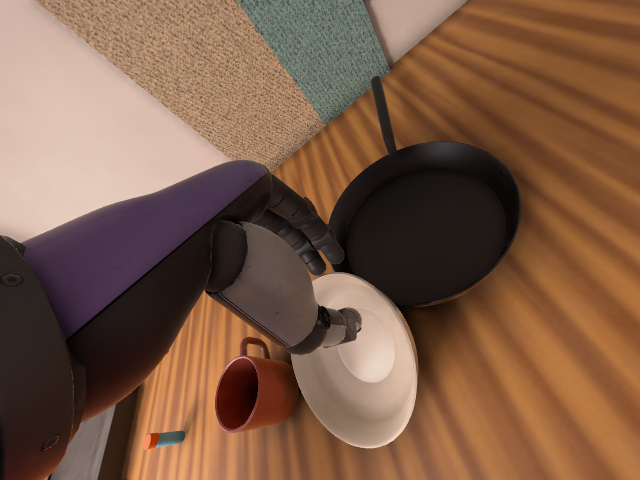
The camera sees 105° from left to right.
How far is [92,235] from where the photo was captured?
0.267 feet

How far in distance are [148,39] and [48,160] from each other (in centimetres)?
39.4

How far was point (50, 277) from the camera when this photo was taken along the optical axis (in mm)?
69

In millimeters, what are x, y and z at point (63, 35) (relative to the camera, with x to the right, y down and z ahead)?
(-468, -373, 448)

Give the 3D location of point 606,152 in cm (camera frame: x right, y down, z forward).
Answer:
(33.5, -10.2, 28.7)

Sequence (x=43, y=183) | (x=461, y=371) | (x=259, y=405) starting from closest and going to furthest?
(x=461, y=371)
(x=259, y=405)
(x=43, y=183)

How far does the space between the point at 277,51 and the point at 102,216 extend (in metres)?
0.588

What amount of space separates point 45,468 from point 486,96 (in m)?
0.585

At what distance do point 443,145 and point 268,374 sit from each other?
0.415 meters

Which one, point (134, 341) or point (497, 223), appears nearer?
point (134, 341)

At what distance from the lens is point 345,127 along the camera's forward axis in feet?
2.014

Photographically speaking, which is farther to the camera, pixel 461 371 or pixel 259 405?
pixel 259 405

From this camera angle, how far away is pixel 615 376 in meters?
0.213

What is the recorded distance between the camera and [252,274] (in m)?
0.126

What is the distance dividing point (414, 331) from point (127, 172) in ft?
2.540

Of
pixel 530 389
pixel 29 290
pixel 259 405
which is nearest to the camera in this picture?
pixel 29 290

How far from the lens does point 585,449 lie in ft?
0.675

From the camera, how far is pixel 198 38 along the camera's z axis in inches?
18.91

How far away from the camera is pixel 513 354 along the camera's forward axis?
0.257 meters

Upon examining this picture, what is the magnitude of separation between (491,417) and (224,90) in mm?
714

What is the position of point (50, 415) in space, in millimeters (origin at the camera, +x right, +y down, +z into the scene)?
(-68, 44, 62)

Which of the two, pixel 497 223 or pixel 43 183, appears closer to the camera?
pixel 497 223

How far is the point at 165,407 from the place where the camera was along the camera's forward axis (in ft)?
1.757
